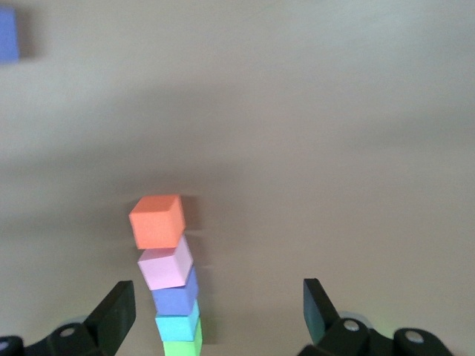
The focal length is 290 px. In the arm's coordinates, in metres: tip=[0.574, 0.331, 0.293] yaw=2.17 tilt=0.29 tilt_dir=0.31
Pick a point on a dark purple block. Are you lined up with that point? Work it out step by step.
Dark purple block: at (175, 300)
Spot straight below the gripper: (246, 145)
Error right in the picture ~ -0.115 m
Error up in the picture ~ -0.253 m
Picture right, in the arm's axes = (cos(yaw), sin(yaw)) = (cos(2.17), sin(2.17)) = (-0.564, 0.826)
Picture up, in the arm's axes = (-sin(yaw), cos(yaw)) = (-0.826, -0.564)
Move = error right * picture right + error up * picture up = -0.115 * (-0.564, 0.826) + (-0.253) * (-0.826, -0.564) = (0.274, 0.048) m
Goal = tip + move = (0.574, 0.331) + (0.274, 0.048) = (0.848, 0.379) m
Distance to move = sqrt(0.274**2 + 0.048**2) = 0.278 m
Lined up (within 0.02 m)? 0.278 >= 0.02, so no
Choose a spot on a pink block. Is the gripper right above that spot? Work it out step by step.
Pink block: at (165, 267)
Spot straight below the gripper: (246, 145)
Error right in the picture ~ -0.123 m
Error up in the picture ~ -0.181 m
Picture right, in the arm's axes = (cos(yaw), sin(yaw)) = (cos(2.17), sin(2.17)) = (-0.564, 0.826)
Picture up, in the arm's axes = (-sin(yaw), cos(yaw)) = (-0.826, -0.564)
Move = error right * picture right + error up * picture up = -0.123 * (-0.564, 0.826) + (-0.181) * (-0.826, -0.564) = (0.219, 0.000) m
Goal = tip + move = (0.574, 0.331) + (0.219, 0.000) = (0.793, 0.331) m
Distance to move = sqrt(0.219**2 + 0.000**2) = 0.219 m
Lined up (within 0.02 m)? 0.219 >= 0.02, so no
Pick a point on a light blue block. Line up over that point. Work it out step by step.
Light blue block: at (175, 328)
Spot straight below the gripper: (246, 145)
Error right in the picture ~ -0.121 m
Error up in the picture ~ -0.316 m
Picture right, in the arm's axes = (cos(yaw), sin(yaw)) = (cos(2.17), sin(2.17)) = (-0.564, 0.826)
Picture up, in the arm's axes = (-sin(yaw), cos(yaw)) = (-0.826, -0.564)
Move = error right * picture right + error up * picture up = -0.121 * (-0.564, 0.826) + (-0.316) * (-0.826, -0.564) = (0.329, 0.078) m
Goal = tip + move = (0.574, 0.331) + (0.329, 0.078) = (0.903, 0.409) m
Distance to move = sqrt(0.329**2 + 0.078**2) = 0.338 m
Lined up before moving (within 0.02 m)? 0.338 >= 0.02, so no
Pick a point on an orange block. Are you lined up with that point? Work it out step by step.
Orange block: at (157, 220)
Spot straight below the gripper: (246, 145)
Error right in the picture ~ -0.129 m
Error up in the picture ~ -0.102 m
Picture right, in the arm's axes = (cos(yaw), sin(yaw)) = (cos(2.17), sin(2.17)) = (-0.564, 0.826)
Picture up, in the arm's axes = (-sin(yaw), cos(yaw)) = (-0.826, -0.564)
Move = error right * picture right + error up * picture up = -0.129 * (-0.564, 0.826) + (-0.102) * (-0.826, -0.564) = (0.157, -0.049) m
Goal = tip + move = (0.574, 0.331) + (0.157, -0.049) = (0.731, 0.282) m
Distance to move = sqrt(0.157**2 + (-0.049)**2) = 0.164 m
Lined up (within 0.02 m)? 0.164 >= 0.02, so no
